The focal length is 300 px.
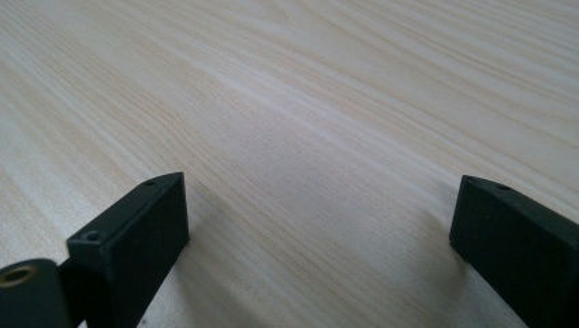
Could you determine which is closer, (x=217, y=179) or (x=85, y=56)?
(x=217, y=179)

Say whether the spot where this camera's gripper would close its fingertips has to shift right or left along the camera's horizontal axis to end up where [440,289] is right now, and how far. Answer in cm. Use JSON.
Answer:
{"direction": "right", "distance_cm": 3.8}

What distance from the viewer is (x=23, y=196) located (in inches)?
4.12

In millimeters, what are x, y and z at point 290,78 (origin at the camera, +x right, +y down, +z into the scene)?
(1, -38, 132)

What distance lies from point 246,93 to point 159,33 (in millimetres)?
61

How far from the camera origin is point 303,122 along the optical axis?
4.77 inches

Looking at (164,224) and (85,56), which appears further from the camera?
(85,56)

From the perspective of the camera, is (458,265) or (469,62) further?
(469,62)

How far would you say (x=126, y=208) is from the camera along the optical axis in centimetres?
6.4

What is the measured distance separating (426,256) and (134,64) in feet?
0.47

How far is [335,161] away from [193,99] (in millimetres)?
66

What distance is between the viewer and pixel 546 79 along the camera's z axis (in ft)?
0.43

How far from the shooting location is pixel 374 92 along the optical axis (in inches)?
5.06

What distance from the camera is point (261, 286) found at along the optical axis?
0.09m

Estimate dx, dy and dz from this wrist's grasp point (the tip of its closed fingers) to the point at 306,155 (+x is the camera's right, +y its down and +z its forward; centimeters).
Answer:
(-0.2, -1.0, 0.2)

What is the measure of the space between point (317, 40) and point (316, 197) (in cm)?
8.2

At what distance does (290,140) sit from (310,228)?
36mm

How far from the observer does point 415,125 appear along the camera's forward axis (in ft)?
0.40

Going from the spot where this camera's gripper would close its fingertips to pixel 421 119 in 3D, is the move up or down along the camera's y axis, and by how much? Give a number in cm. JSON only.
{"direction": "up", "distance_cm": 2.5}

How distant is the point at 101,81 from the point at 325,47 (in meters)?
0.10

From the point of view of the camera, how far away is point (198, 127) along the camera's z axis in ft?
0.39

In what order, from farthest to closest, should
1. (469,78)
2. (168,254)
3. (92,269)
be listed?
(469,78)
(168,254)
(92,269)

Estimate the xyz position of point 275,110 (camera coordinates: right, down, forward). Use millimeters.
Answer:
(-6, -22, 124)

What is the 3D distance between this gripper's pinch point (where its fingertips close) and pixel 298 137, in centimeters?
1.9

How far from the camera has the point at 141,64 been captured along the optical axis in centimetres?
13.7

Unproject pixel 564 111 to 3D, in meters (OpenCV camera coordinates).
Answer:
(0.115, -0.022, 0.123)

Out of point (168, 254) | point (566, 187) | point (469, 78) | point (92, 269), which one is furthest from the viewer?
point (469, 78)
